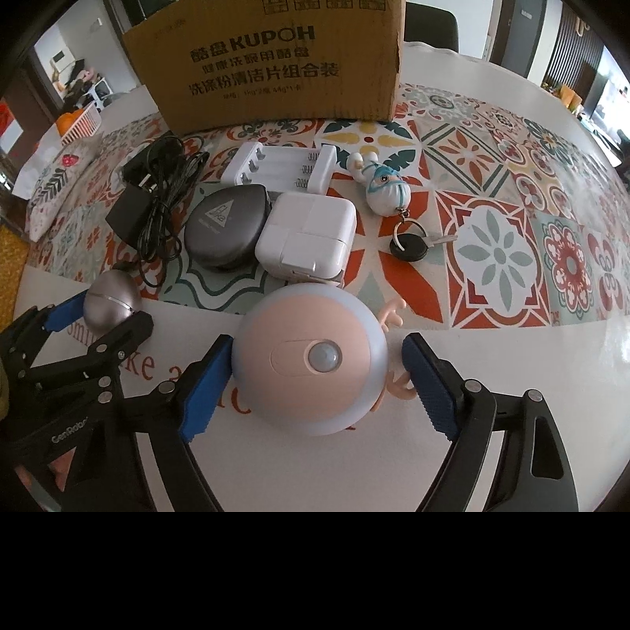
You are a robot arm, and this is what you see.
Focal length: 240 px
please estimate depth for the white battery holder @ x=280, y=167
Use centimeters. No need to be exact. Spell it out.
Sixteen centimetres
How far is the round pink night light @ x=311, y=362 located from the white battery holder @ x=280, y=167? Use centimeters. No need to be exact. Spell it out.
Thirteen centimetres
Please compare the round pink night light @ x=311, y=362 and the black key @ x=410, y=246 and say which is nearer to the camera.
The round pink night light
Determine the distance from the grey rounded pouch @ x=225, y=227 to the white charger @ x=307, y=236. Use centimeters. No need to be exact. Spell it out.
Five centimetres
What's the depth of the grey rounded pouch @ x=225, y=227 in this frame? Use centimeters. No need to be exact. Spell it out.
Twelve centimetres
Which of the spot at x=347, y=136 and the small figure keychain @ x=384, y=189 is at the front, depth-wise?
The small figure keychain @ x=384, y=189
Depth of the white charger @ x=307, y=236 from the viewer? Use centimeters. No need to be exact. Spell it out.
Eleven centimetres
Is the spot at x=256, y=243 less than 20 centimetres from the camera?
Yes
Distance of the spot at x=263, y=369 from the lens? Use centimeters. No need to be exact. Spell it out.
Nine centimetres
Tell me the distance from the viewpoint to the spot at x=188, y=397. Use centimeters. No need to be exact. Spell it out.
Seven centimetres
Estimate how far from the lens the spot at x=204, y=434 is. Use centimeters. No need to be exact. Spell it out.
Eleven centimetres
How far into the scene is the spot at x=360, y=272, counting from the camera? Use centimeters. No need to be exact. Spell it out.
Fourteen centimetres
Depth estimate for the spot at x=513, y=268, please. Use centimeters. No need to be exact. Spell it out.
Thirteen centimetres
